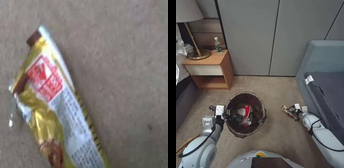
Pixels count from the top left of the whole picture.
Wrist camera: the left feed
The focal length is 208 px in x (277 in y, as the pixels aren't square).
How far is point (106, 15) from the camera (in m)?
0.231
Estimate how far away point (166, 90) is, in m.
0.207
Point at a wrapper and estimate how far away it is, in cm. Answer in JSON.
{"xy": [66, 128], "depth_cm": 18.3}
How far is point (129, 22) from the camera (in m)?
0.229
